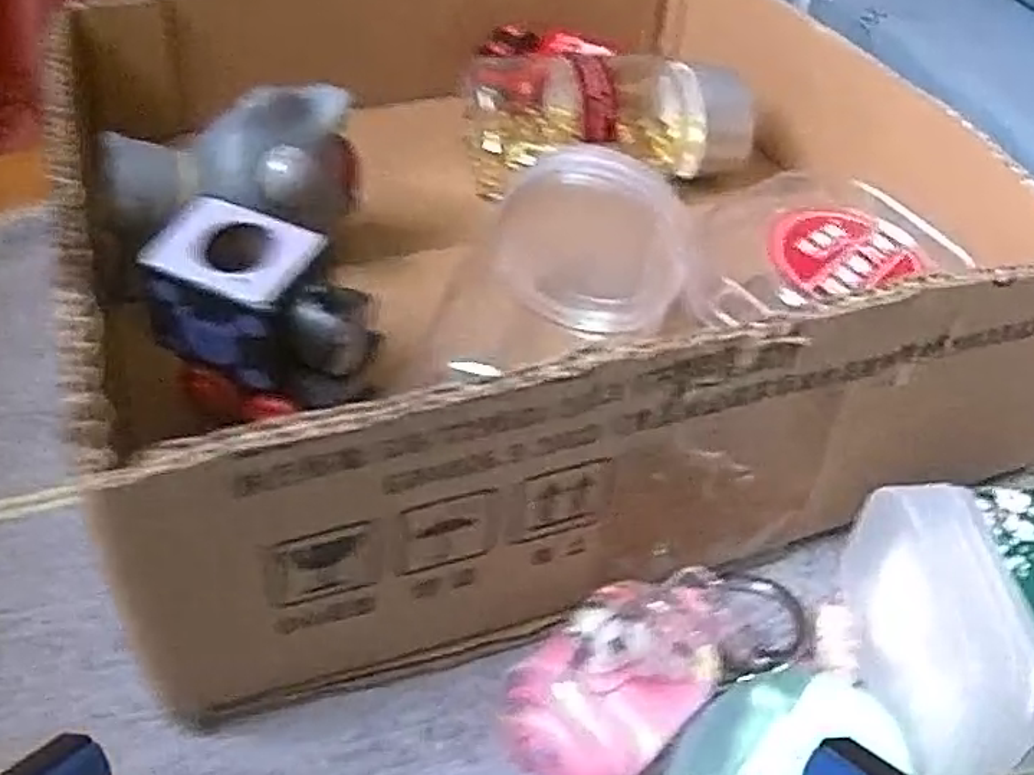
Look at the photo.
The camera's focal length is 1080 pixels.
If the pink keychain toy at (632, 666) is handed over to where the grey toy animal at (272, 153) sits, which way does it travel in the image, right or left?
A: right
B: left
B
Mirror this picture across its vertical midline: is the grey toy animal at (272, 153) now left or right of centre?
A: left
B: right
B
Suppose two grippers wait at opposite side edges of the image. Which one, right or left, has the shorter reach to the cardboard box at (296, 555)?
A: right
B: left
B
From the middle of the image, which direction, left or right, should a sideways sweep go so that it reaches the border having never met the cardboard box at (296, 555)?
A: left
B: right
B
